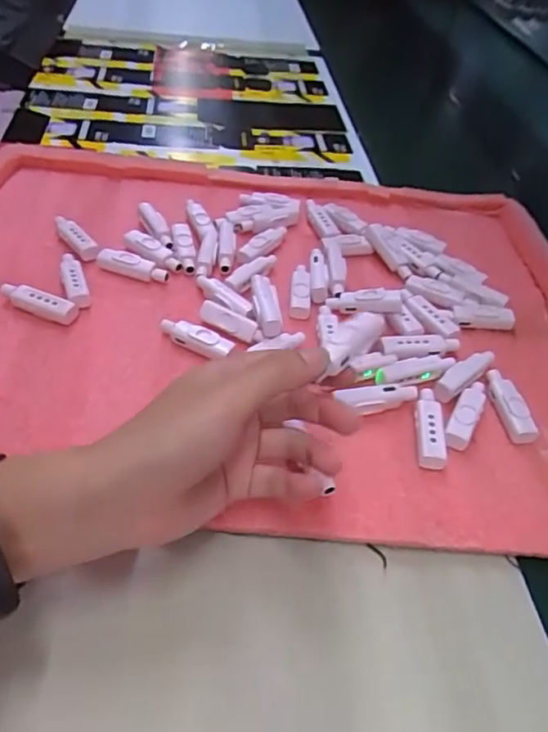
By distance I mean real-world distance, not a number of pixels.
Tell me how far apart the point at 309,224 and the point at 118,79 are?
41.0cm

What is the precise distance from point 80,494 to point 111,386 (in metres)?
0.138

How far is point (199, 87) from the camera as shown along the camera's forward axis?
776 mm

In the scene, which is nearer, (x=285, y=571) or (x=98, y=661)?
(x=98, y=661)

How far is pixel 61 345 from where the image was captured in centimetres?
39.7

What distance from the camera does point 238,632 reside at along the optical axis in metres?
0.289

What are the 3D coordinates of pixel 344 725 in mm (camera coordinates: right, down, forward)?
(33, 165, 269)

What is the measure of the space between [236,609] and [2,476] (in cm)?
13.1

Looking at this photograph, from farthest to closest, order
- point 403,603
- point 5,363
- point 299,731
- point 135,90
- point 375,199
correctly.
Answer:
point 135,90, point 375,199, point 5,363, point 403,603, point 299,731

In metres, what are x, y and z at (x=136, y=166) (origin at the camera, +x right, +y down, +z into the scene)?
(-0.130, -0.187, 0.549)

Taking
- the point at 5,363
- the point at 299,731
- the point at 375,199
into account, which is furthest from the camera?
the point at 375,199

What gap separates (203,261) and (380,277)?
0.148 metres

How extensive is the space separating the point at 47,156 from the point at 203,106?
0.903 ft

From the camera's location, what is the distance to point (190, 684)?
0.891 feet

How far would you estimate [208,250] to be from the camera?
459 mm

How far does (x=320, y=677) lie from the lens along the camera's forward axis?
0.281 m

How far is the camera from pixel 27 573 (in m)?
0.253

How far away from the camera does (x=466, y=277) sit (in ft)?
1.555

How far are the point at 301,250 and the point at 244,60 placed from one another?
1.675 feet

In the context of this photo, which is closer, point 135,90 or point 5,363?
point 5,363

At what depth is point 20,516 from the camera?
247mm

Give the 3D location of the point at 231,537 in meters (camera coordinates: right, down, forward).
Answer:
(-0.023, 0.093, 0.317)

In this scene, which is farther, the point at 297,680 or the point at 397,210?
the point at 397,210
